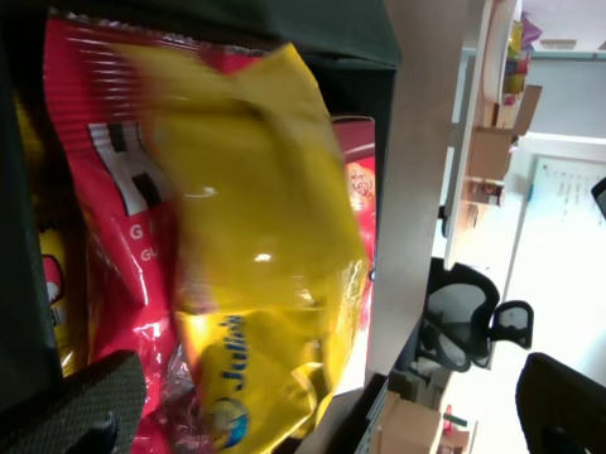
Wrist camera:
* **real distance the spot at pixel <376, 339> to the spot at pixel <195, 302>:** 569 millimetres
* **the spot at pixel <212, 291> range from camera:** 109 millimetres
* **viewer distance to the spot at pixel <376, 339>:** 635 millimetres
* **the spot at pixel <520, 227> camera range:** 3001 millimetres
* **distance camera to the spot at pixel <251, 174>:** 110 millimetres
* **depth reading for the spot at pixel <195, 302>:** 108 millimetres
